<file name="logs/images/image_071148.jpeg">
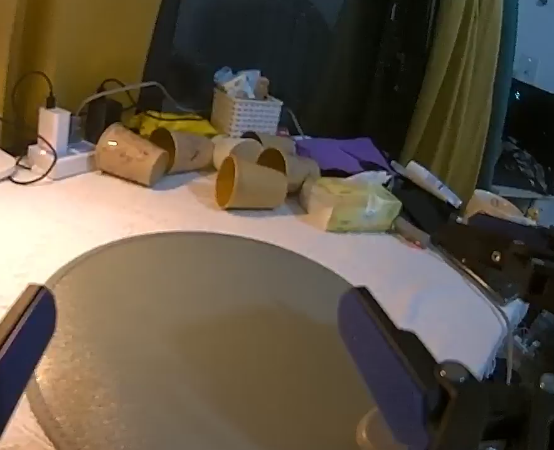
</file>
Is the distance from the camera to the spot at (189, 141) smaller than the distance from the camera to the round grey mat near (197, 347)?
no
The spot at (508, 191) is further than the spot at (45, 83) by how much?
Approximately 80.9 cm.
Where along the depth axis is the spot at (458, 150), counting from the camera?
It's 115.0 cm away.
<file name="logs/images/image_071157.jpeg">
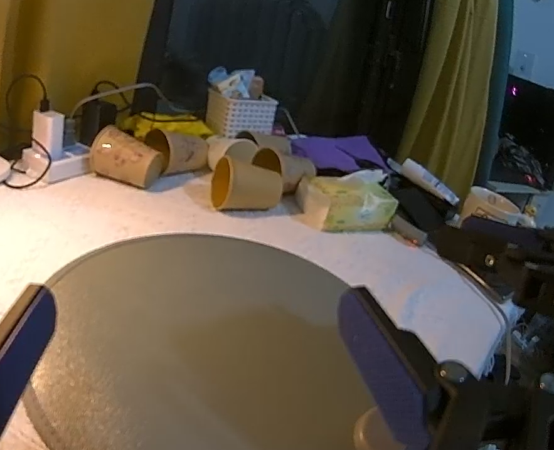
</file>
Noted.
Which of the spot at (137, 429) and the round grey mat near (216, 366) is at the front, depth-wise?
It's the spot at (137, 429).
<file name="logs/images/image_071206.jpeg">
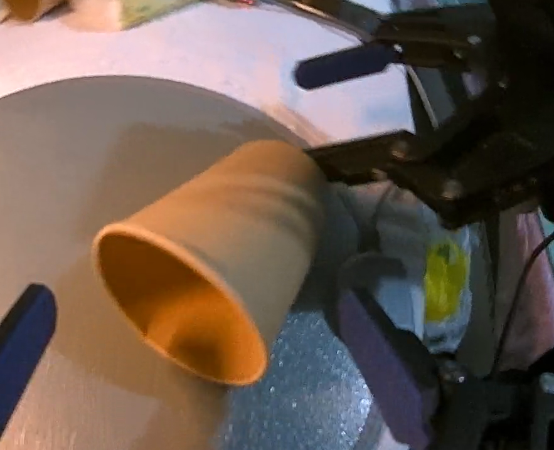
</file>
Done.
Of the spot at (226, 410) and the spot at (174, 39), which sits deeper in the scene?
The spot at (174, 39).
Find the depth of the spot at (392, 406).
8.6 cm or so.
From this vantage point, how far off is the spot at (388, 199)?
I'd say 23.2 cm.
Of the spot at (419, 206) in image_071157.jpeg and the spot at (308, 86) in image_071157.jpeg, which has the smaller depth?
The spot at (419, 206) in image_071157.jpeg is nearer the lens.
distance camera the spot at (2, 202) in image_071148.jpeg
Roughly 35.6 cm from the viewpoint.
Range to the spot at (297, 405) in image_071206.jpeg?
14.7 cm or so.
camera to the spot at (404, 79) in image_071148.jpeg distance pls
Depth: 113.2 cm.
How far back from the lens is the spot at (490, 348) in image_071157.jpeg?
Its depth is about 36.4 cm.
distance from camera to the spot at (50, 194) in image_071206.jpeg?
17.8 cm or so.
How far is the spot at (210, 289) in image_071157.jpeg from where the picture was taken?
Depth: 34.4 cm.
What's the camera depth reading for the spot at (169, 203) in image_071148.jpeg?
It's 47.4 cm away.
